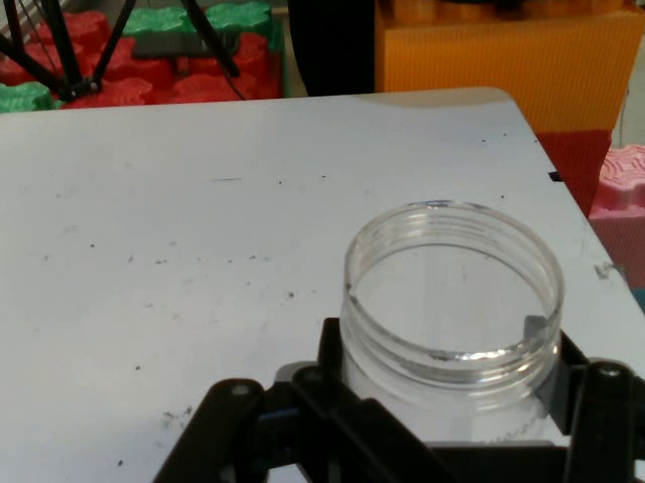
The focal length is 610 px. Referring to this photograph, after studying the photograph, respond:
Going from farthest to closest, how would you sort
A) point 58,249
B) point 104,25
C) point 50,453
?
1. point 104,25
2. point 58,249
3. point 50,453

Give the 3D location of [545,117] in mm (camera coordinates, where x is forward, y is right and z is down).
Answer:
(783, 286, -161)

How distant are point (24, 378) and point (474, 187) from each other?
0.383m

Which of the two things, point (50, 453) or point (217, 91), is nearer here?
point (50, 453)

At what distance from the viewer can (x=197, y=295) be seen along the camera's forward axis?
1.481 ft

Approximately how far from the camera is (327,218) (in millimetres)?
518

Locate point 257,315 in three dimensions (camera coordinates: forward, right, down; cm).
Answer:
(43.2, -4.6, 5.1)

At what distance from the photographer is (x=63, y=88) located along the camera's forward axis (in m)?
0.817

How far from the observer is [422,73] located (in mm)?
737

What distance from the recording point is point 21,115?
68.8cm

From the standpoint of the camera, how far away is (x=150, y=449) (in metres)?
0.353

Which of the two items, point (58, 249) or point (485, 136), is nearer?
point (58, 249)

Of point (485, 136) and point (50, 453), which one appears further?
point (485, 136)

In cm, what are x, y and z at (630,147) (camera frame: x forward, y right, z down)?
(96.9, 48.6, -15.2)

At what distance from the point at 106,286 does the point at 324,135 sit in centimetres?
27.7

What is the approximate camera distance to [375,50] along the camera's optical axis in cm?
85.6

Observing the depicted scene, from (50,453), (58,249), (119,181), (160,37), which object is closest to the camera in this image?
(50,453)

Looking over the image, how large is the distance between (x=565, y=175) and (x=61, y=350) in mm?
692

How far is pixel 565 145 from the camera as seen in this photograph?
814mm

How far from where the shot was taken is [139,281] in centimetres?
46.6

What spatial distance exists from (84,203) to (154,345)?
19.8 cm

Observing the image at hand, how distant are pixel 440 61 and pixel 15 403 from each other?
0.574 meters

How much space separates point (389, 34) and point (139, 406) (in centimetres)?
51.3
